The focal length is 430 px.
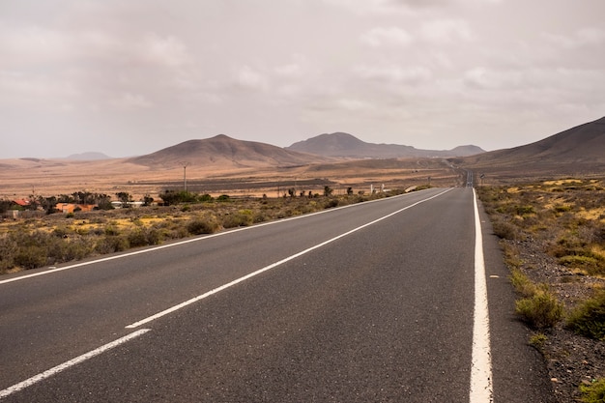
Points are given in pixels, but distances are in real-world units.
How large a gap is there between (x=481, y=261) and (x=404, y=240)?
3094 millimetres

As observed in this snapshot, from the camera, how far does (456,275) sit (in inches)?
319

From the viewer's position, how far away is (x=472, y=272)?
8477 mm

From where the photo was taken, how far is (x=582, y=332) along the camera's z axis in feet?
17.2

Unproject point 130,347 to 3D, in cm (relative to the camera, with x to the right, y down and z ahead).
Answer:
(-183, 156, 457)

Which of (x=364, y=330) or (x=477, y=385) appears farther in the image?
(x=364, y=330)

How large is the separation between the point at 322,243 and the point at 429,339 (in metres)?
7.35

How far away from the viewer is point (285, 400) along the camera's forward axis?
3482mm

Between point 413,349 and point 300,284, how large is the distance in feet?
10.0

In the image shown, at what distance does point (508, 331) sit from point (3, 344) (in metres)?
5.84

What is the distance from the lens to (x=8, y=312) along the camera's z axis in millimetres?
5922

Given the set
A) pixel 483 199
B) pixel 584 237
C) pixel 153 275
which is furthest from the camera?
pixel 483 199

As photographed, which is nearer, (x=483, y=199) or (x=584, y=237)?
(x=584, y=237)

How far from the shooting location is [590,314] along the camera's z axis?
5.46 m

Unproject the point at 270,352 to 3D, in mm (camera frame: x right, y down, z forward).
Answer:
(-336, 1567, 4453)

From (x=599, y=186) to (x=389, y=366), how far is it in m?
60.2

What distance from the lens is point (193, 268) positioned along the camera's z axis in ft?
29.0

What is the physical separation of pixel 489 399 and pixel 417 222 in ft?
46.3

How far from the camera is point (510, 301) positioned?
21.3 feet

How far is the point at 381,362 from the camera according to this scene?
421 centimetres

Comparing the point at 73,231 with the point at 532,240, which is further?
the point at 73,231

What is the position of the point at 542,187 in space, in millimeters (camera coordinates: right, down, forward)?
(32791, -1847, 58500)

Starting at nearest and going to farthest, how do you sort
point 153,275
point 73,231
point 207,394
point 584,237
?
point 207,394 → point 153,275 → point 584,237 → point 73,231
